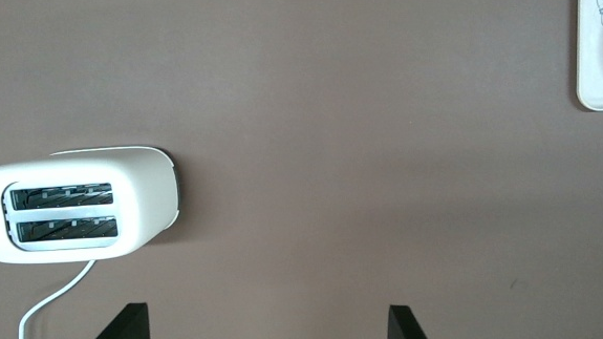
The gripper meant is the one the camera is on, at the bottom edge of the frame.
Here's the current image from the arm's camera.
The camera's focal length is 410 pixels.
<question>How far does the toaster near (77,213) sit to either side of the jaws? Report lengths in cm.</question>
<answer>26.7 cm left, more or less.</answer>
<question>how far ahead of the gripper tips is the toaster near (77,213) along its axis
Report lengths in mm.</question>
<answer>Still 351 mm.</answer>
